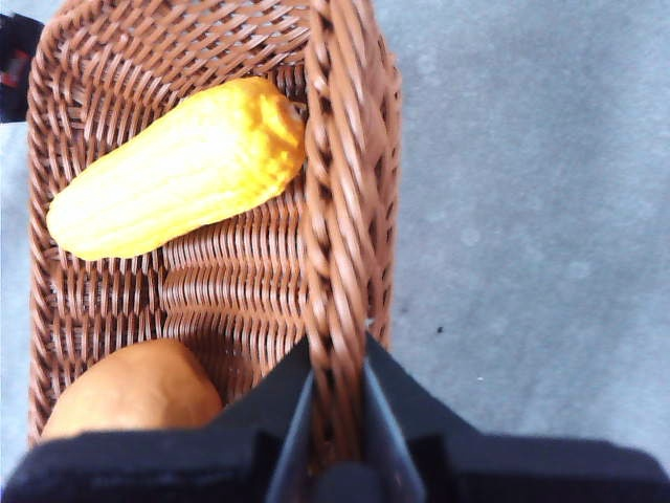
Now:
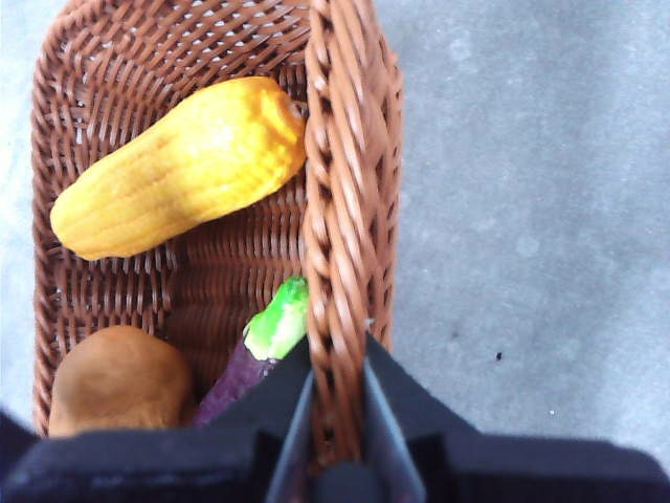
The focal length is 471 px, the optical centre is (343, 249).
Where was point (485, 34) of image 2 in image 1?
[447, 52]
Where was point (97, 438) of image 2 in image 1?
on the gripper
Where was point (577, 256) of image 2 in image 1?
[510, 246]
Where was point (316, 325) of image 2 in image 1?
moved
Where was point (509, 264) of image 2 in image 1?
[454, 251]
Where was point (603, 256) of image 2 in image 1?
[532, 247]
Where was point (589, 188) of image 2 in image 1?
[525, 189]
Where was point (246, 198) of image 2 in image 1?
moved
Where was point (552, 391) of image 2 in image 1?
[482, 361]
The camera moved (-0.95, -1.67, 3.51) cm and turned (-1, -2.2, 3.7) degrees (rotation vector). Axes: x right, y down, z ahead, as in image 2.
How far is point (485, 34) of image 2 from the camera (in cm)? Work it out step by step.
Same point in image 1: (447, 52)
Lens distortion: small
With the camera's turn undone = (447, 52) rotated by (1, 2.2, -3.7) degrees = (454, 33)
Disparity in x = 454 - 485 = -31 px
Pixels from centre = 454 - 343 = 111 px
Depth = (focal length * move right - pixels from centre * move ahead) / disparity = (471 * (-0.95) - 111 * 3.51) / (-31) = (-447.45 - 389.61) / (-31) = -837.06 / (-31) = 27.0 cm
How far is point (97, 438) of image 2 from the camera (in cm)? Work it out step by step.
Same point in image 1: it moves with the camera, so can't triangulate
Estimated depth: about 5.8 cm
